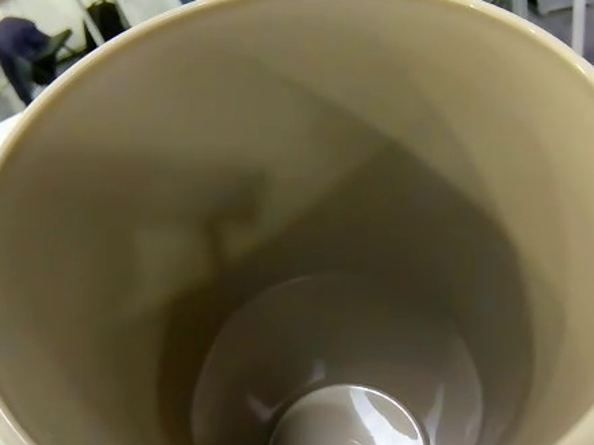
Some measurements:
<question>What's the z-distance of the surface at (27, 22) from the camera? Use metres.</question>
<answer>3.03 metres.</answer>
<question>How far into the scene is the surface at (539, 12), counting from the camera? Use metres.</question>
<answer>2.35 metres.</answer>
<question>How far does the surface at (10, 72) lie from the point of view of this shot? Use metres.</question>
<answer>2.92 metres.</answer>
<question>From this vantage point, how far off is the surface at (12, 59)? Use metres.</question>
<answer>2.83 metres.</answer>
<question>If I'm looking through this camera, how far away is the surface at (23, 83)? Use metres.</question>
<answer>2.99 metres.</answer>
